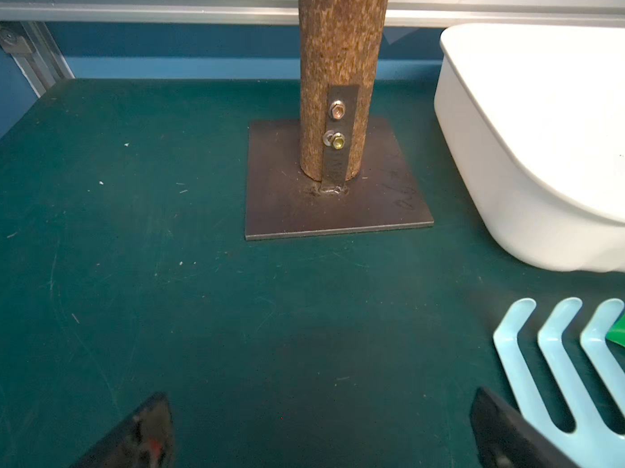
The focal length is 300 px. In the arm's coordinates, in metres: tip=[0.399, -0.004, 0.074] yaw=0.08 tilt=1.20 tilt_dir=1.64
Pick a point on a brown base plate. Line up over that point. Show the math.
Brown base plate: at (381, 203)
Going straight down, the gripper lands at: (317, 427)
Gap right in the image ≈ 0.049 m
Gap up in the image ≈ 0.138 m
Image right, in the arm's axes = (cos(yaw), sin(yaw)) = (cos(0.08), sin(0.08)) = (0.997, 0.080)
Image up, in the arm's axes = (-sin(yaw), cos(yaw)) = (-0.080, 0.997)
Move = gap right · image right + gap up · image up = 0.049 · (0.997, 0.080) + 0.138 · (-0.080, 0.997) = (0.038, 0.142) m
Target = tip + move = (0.399, -0.004) + (0.038, 0.142) = (0.437, 0.138) m
Length of the move = √(0.038² + 0.142²) = 0.147 m
Lined up before moving (within 0.02 m)? 0.147 ≥ 0.02, so no
